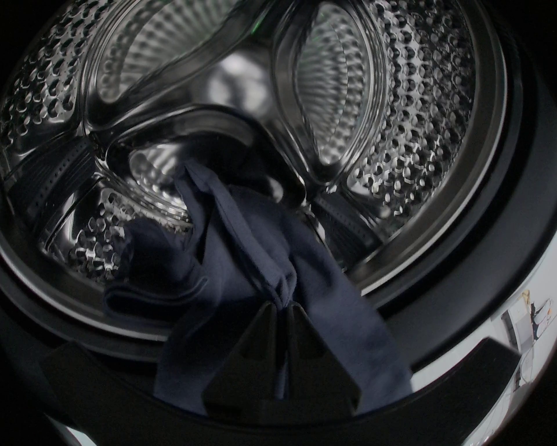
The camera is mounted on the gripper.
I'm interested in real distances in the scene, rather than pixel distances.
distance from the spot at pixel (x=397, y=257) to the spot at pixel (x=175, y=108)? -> I'd say 29.9 centimeters.
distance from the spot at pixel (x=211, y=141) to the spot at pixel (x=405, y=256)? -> I'd say 26.9 centimeters.
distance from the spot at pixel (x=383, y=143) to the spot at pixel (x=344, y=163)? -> I'd say 9.0 centimeters.
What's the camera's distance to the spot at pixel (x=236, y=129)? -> About 18.8 centimeters from the camera.
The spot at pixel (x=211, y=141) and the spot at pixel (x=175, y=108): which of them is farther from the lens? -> That's the spot at pixel (x=211, y=141).
